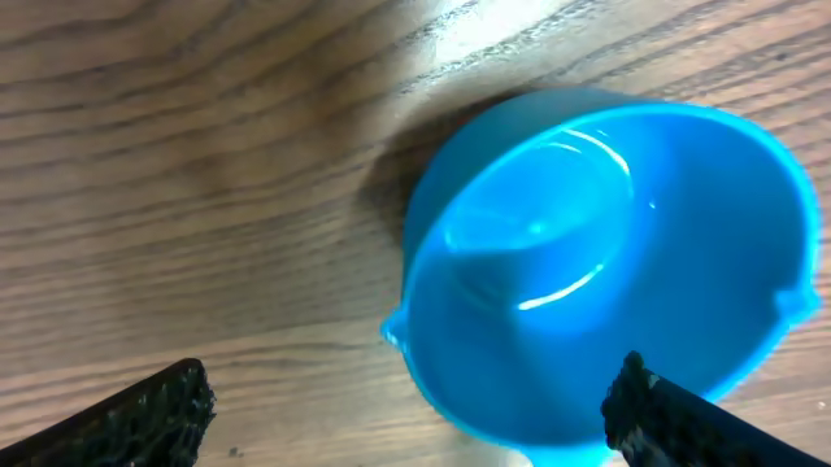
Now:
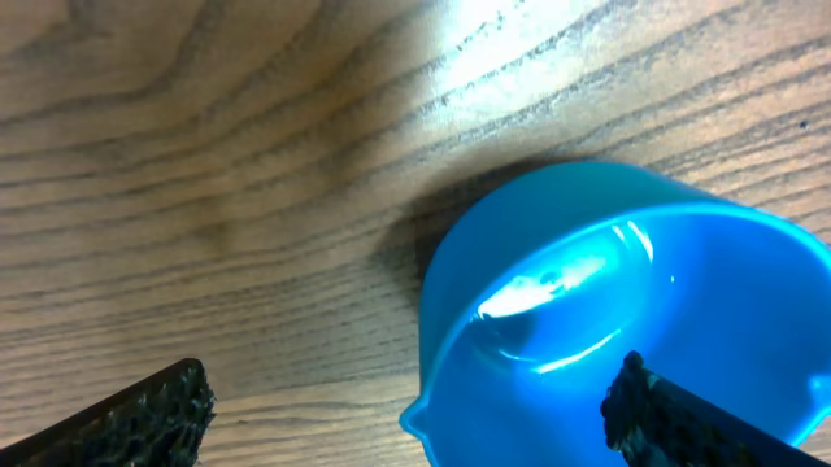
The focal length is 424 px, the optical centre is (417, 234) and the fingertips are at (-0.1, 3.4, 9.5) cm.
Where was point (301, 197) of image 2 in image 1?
[287, 131]
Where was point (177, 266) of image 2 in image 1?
[167, 203]
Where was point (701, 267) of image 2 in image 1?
[677, 185]
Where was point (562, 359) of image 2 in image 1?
[546, 297]
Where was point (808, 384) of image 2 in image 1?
[772, 298]
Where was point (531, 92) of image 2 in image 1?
[512, 23]
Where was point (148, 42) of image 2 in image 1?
out of view
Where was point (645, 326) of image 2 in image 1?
[626, 260]
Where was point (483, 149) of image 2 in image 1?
[465, 81]
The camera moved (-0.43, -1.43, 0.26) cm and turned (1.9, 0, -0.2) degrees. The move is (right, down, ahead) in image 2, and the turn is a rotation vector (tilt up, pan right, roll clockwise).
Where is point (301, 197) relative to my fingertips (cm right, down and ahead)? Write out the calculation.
Same point in image 1: (287, 131)
Lens distortion: small
Without the rotation = (287, 131) rotated by (-1.9, 0, 0.2) degrees = (288, 145)
Disparity in y = 145 - 197 = -52 px
Pixels from centre = 145 - 234 = -89 px
Depth = (focal length · move down - pixels from centre · move ahead) / disparity = (424 · (-1.43) - (-89) · 0.26) / (-52) = (-606.32 - (-23.14)) / (-52) = -583.18 / (-52) = 11.2 cm
Right of the camera = (x - centre x) · depth / focal length = (301 - 417) · 11.2 / 424 = -3.1 cm
Down from the camera = (y - centre y) · depth / focal length = (197 - 234) · 11.2 / 424 = -1.0 cm
Offset = (right, down, depth) - fingertips = (-3.1, -1.0, 11.2) - (-0.1, 3.4, 9.5) = (-3.0, -4.4, 1.7) cm
Between the fingers? no
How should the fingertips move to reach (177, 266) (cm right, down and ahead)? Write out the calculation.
Same point in image 1: (167, 203)
Lens distortion: small
Without the rotation = (167, 203) rotated by (-1.9, 0, 0.2) degrees = (168, 216)
Disparity in y = 216 - 266 = -50 px
Pixels from centre = 216 - 234 = -18 px
Depth = (focal length · move down - pixels from centre · move ahead) / disparity = (424 · (-1.43) - (-18) · 0.26) / (-50) = (-606.32 - (-4.68)) / (-50) = -601.64 / (-50) = 12.0 cm
Right of the camera = (x - centre x) · depth / focal length = (177 - 417) · 12.0 / 424 = -6.8 cm
Down from the camera = (y - centre y) · depth / focal length = (266 - 234) · 12.0 / 424 = 0.9 cm
Offset = (right, down, depth) - fingertips = (-6.8, 0.9, 12.0) - (-0.1, 3.4, 9.5) = (-6.7, -2.5, 2.5) cm
Between the fingers? no
